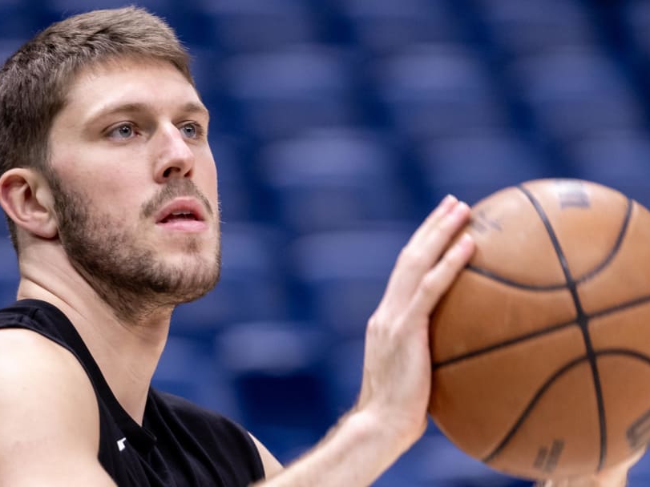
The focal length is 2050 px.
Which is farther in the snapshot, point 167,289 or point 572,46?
point 572,46

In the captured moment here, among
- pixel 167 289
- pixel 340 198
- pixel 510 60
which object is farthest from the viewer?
pixel 510 60

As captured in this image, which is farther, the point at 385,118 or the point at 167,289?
the point at 385,118

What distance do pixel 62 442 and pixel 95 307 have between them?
86 cm

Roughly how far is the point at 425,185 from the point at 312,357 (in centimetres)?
168

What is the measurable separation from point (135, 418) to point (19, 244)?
0.42 m

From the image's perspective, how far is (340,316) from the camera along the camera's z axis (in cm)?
830

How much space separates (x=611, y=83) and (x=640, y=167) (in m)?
0.96

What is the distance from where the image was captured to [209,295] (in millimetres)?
8326

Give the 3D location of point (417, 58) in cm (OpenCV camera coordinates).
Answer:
(47, -95, 1048)

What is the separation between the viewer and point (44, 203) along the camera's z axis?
396cm

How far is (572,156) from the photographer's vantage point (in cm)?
961

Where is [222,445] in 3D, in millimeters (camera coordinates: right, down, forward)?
(-235, 463, 4702)

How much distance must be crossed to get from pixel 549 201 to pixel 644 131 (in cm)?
682

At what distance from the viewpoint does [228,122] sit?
9927 millimetres

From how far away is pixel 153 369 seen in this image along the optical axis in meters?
4.15

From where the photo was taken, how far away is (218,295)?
840cm

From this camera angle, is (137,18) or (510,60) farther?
(510,60)

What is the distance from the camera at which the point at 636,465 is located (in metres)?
7.42

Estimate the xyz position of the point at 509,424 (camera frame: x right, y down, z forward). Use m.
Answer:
(0.29, 0.28, 3.22)

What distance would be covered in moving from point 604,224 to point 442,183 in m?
6.03

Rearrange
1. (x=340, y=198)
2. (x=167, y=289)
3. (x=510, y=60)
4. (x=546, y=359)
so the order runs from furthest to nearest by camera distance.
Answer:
(x=510, y=60) > (x=340, y=198) > (x=167, y=289) > (x=546, y=359)

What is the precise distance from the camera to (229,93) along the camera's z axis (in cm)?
1009
